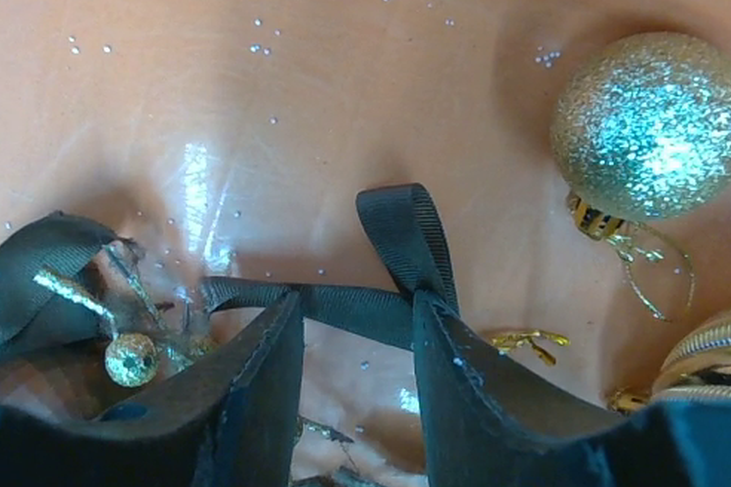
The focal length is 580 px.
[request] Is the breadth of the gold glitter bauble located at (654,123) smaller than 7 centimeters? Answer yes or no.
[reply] yes
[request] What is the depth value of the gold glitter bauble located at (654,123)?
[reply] roughly 10.7 centimeters
